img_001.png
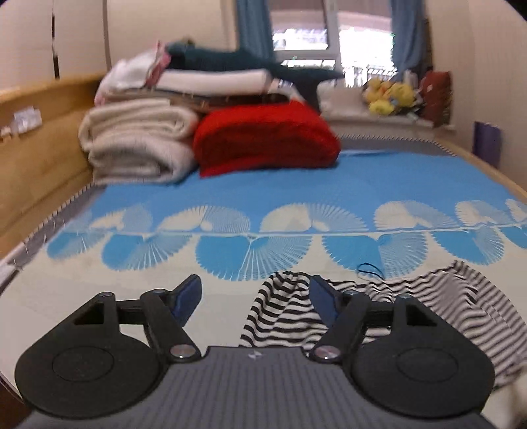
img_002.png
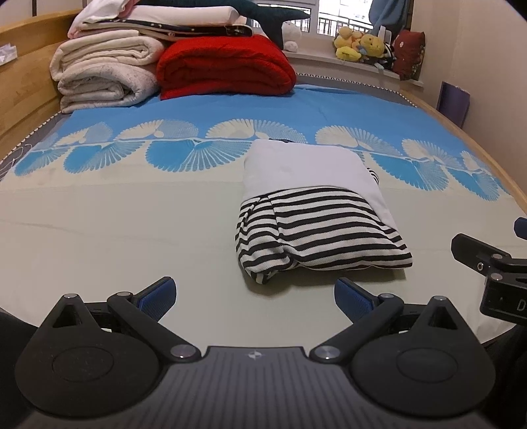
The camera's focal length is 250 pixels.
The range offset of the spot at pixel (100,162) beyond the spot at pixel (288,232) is 23.3 centimetres.
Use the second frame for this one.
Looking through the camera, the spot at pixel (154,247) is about 35.5 centimetres away.
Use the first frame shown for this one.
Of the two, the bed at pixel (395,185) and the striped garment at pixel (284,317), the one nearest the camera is the striped garment.
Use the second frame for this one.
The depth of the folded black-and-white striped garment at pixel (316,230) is 30.2 centimetres.
